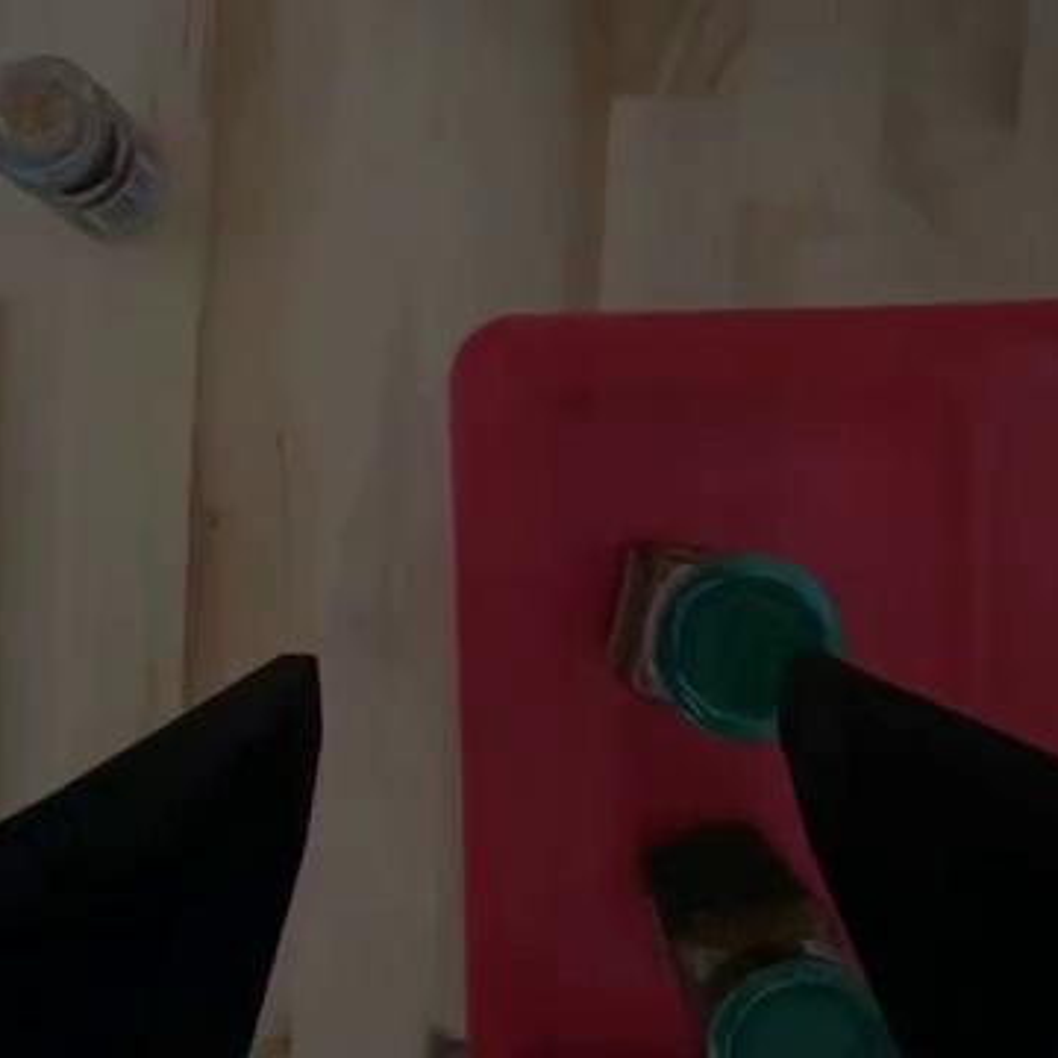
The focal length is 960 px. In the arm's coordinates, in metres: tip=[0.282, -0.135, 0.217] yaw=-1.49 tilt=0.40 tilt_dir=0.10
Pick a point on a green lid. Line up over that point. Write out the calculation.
Green lid: pixel (747, 618)
Going straight down, the gripper lands at: (510, 628)
Error right in the picture ≈ 0.055 m
Error up in the picture ≈ 0.007 m
Picture right, in the arm's axes = (cos(yaw), sin(yaw)) = (cos(-1.49), sin(-1.49)) = (0.081, -0.997)
Picture up, in the arm's axes = (-sin(yaw), cos(yaw)) = (0.997, 0.081)
Move = error right × picture right + error up × picture up = 0.055 × (0.081, -0.997) + 0.007 × (0.997, 0.081) = (0.011, -0.054) m
Target = tip + move = (0.282, -0.135) + (0.011, -0.054) = (0.293, -0.189) m
Length of the move = √(0.011² + (-0.054)²) = 0.055 m
Lined up already (within 0.02 m)? 0.055 ≥ 0.02, so no
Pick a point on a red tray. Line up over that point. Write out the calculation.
Red tray: pixel (886, 445)
Going straight down, the gripper lands at: (510, 628)
Error right in the picture ≈ 0.130 m
Error up in the picture ≈ 0.063 m
Picture right, in the arm's axes = (cos(yaw), sin(yaw)) = (cos(-1.49), sin(-1.49)) = (0.081, -0.997)
Picture up, in the arm's axes = (-sin(yaw), cos(yaw)) = (0.997, 0.081)
Move = error right × picture right + error up × picture up = 0.130 × (0.081, -0.997) + 0.063 × (0.997, 0.081) = (0.073, -0.125) m
Target = tip + move = (0.282, -0.135) + (0.073, -0.125) = (0.355, -0.260) m
Length of the move = √(0.073² + (-0.125)²) = 0.145 m
Lined up already (within 0.02 m)? 0.145 ≥ 0.02, so no
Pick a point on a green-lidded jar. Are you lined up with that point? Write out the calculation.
Green-lidded jar: pixel (780, 1003)
Going straight down, the gripper lands at: (510, 628)
Error right in the picture ≈ 0.060 m
Error up in the picture ≈ -0.084 m
Picture right, in the arm's axes = (cos(yaw), sin(yaw)) = (cos(-1.49), sin(-1.49)) = (0.081, -0.997)
Picture up, in the arm's axes = (-sin(yaw), cos(yaw)) = (0.997, 0.081)
Move = error right × picture right + error up × picture up = 0.060 × (0.081, -0.997) + (-0.084) × (0.997, 0.081) = (-0.079, -0.067) m
Target = tip + move = (0.282, -0.135) + (-0.079, -0.067) = (0.203, -0.202) m
Length of the move = √((-0.079)² + (-0.067)²) = 0.104 m
Lined up (within 0.02 m)? 0.104 ≥ 0.02, so no
